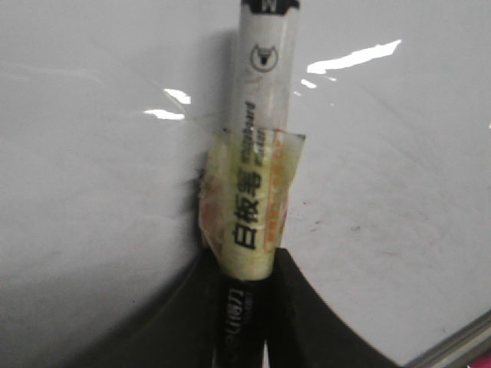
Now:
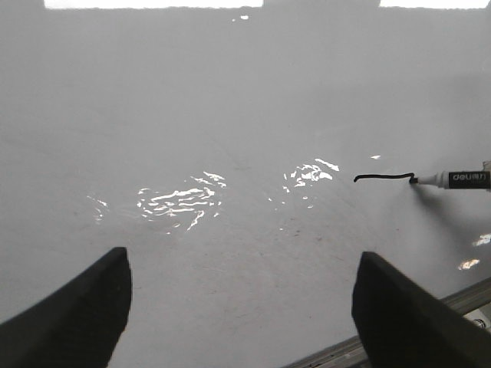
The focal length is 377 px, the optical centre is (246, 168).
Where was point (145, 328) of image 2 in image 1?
out of view
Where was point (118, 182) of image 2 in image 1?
out of view
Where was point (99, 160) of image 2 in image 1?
out of view
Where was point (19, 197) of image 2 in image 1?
out of view
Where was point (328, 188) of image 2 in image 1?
[376, 134]
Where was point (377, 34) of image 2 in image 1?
out of view
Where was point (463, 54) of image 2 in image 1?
out of view
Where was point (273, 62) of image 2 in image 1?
out of view
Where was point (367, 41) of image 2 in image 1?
out of view
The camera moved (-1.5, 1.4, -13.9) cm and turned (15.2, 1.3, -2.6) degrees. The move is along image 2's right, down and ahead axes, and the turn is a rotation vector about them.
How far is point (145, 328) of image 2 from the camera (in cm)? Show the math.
Match in image 1: out of view, so can't triangulate
Depth by eye ≈ 22.8 cm
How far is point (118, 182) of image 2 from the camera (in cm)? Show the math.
Match in image 1: out of view, so can't triangulate
Depth by eye ≈ 22.4 cm
